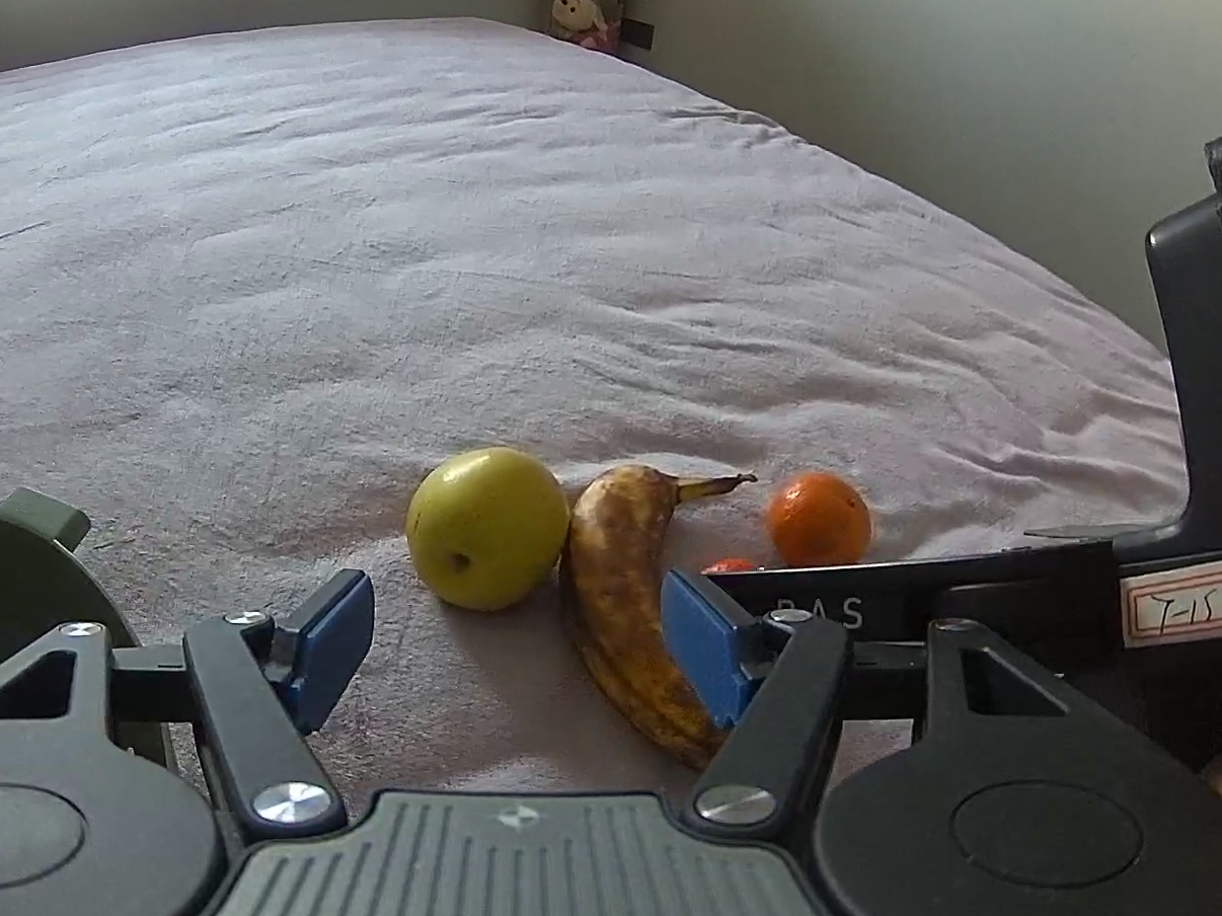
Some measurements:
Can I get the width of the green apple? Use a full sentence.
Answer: The real width of the green apple is roughly 63 millimetres.
